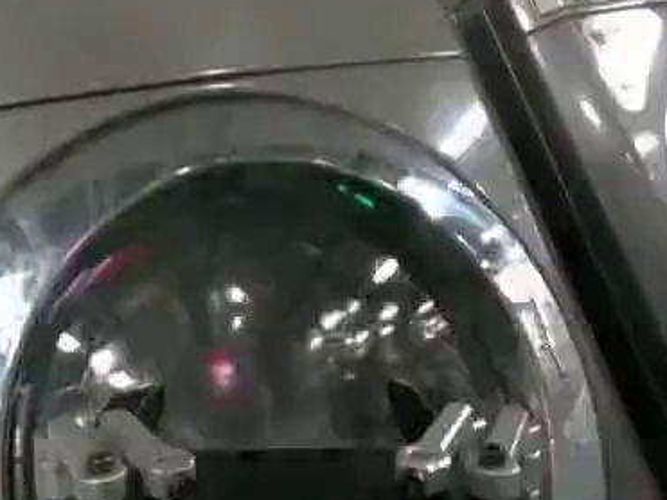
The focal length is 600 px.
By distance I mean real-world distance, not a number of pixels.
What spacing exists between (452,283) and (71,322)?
0.32m

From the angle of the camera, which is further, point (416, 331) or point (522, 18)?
point (522, 18)

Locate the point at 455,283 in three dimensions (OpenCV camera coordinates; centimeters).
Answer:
(10.5, 2.9, 54.1)

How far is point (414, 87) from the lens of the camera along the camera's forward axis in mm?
617

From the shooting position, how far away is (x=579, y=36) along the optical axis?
2.432 ft

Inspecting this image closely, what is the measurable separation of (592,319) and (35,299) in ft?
1.93

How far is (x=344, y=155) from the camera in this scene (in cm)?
51.6

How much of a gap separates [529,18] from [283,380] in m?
0.53

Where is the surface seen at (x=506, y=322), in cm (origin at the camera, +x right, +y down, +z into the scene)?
(14.6, 6.3, 53.4)

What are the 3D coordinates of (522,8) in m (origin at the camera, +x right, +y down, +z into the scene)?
(0.219, -0.286, 0.739)

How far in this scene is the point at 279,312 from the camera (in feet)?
1.65

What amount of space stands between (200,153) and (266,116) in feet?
0.26

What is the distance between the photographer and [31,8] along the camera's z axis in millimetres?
478

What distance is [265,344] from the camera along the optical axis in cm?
49.2

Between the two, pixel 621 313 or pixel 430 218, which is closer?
pixel 430 218

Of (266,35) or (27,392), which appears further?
(266,35)

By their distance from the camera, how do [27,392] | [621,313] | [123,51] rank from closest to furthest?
1. [27,392]
2. [123,51]
3. [621,313]

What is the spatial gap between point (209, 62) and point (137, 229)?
179 millimetres

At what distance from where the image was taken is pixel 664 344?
661 millimetres

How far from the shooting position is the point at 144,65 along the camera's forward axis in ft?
1.64

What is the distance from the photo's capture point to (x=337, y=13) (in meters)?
0.61

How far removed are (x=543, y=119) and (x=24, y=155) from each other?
56.3cm

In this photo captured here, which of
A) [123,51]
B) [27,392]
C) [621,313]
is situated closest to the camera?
[27,392]
